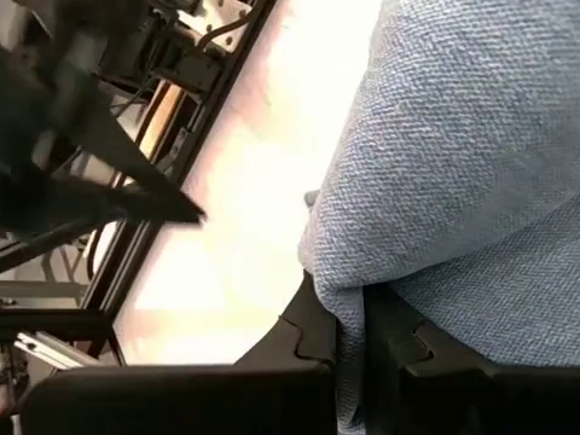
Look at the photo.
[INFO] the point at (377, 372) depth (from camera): 7 centimeters
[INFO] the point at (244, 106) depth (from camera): 43 centimeters
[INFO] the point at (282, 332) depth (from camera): 7 centimeters
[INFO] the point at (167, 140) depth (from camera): 46 centimeters
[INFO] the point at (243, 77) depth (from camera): 45 centimeters
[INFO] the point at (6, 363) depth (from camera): 303 centimeters
